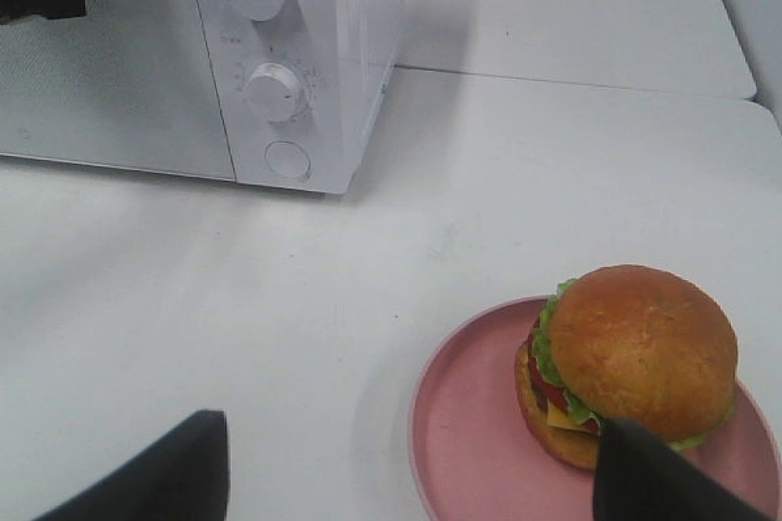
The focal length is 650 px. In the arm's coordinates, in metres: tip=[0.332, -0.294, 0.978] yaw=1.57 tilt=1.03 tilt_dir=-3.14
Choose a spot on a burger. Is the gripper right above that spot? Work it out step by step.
Burger: at (635, 355)
Spot straight below the gripper: below the picture
Offset right in the picture ≈ 0.106 m
Offset up in the picture ≈ 0.116 m
Picture right, in the arm's axes = (cos(yaw), sin(yaw)) = (cos(1.57), sin(1.57)) = (0.001, 1.000)
Picture up, in the arm's axes = (-sin(yaw), cos(yaw)) = (-1.000, 0.001)
Move = offset right × picture right + offset up × picture up = 0.106 × (0.001, 1.000) + 0.116 × (-1.000, 0.001) = (-0.116, 0.106) m
Goal = tip + move = (0.332, -0.294) + (-0.116, 0.106) = (0.216, -0.188) m
Distance to move = √((-0.116)² + 0.106²) = 0.157 m
Lined up (within 0.02 m)? 0.157 ≥ 0.02, so no
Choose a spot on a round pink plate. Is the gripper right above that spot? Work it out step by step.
Round pink plate: at (485, 458)
Spot straight below the gripper: below the picture
Offset right in the picture ≈ 0.043 m
Offset up in the picture ≈ 0.106 m
Picture right, in the arm's axes = (cos(yaw), sin(yaw)) = (cos(1.57), sin(1.57)) = (0.001, 1.000)
Picture up, in the arm's axes = (-sin(yaw), cos(yaw)) = (-1.000, 0.001)
Move = offset right × picture right + offset up × picture up = 0.043 × (0.001, 1.000) + 0.106 × (-1.000, 0.001) = (-0.106, 0.043) m
Goal = tip + move = (0.332, -0.294) + (-0.106, 0.043) = (0.226, -0.251) m
Distance to move = √((-0.106)² + 0.043²) = 0.114 m
Lined up (within 0.02 m)? 0.114 ≥ 0.02, so no
